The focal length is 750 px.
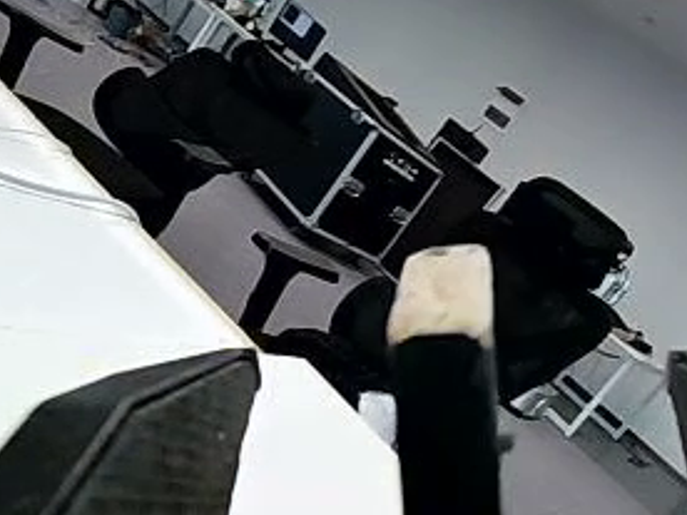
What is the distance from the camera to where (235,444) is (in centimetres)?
9.7

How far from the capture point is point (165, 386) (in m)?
0.08

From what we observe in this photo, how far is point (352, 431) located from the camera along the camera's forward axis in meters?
0.68

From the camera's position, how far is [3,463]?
2.69 inches

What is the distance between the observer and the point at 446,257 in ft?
0.32
